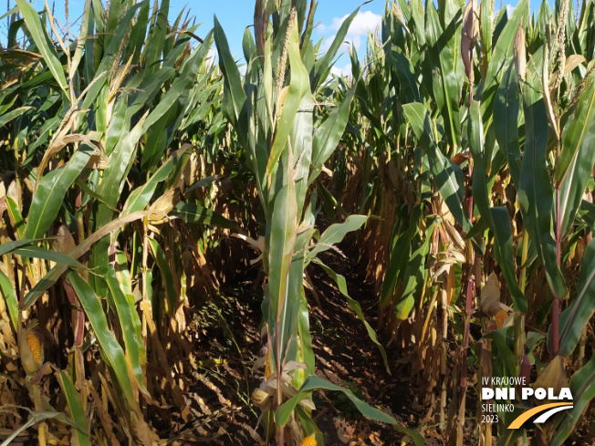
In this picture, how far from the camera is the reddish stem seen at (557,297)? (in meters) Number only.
1.932
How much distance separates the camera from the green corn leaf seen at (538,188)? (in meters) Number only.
1.910
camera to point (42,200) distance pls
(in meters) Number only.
2.124
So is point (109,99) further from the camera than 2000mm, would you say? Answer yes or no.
yes
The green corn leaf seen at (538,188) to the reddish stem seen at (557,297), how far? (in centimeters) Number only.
35.4
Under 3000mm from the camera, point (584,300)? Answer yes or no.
yes
